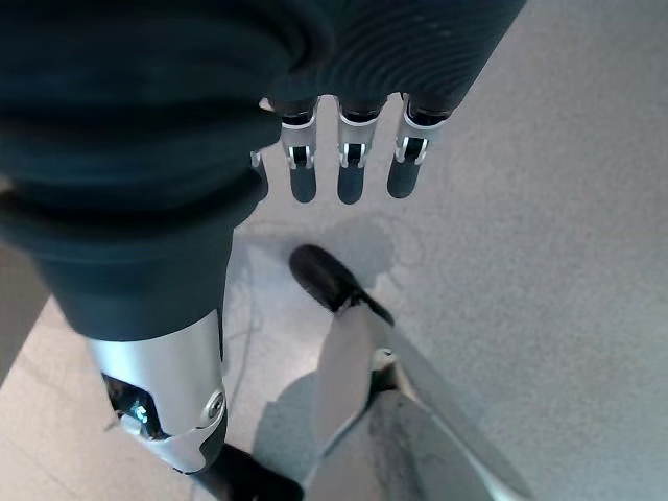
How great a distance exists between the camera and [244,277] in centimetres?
55.7

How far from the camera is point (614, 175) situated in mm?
478

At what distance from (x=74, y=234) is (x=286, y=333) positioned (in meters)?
0.498

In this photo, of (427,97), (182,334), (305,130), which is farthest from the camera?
(305,130)

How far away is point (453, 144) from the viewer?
20.12 inches

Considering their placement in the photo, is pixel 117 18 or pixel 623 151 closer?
pixel 117 18

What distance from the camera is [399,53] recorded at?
82 millimetres

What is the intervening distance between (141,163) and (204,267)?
0.029 metres

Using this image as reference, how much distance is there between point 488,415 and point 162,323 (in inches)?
21.04

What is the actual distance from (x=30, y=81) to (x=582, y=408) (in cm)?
63.5

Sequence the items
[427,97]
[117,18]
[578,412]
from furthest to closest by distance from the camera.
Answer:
[578,412]
[427,97]
[117,18]

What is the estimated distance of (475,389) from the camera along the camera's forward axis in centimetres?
48.6

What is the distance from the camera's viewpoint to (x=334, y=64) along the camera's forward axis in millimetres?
85

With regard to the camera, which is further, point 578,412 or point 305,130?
point 578,412

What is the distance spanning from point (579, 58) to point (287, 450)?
0.754 metres

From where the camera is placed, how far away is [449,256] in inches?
19.78

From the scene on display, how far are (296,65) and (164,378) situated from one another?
0.084m

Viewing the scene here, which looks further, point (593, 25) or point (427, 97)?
point (593, 25)

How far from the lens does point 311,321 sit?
0.537 meters

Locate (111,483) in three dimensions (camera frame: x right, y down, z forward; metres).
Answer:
(-0.367, 0.387, 0.585)

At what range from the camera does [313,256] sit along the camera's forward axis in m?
0.520

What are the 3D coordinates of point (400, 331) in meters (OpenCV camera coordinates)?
(0.126, 0.100, 0.504)

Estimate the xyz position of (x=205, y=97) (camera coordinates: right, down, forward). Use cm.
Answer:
(-1.9, -2.9, 5.6)
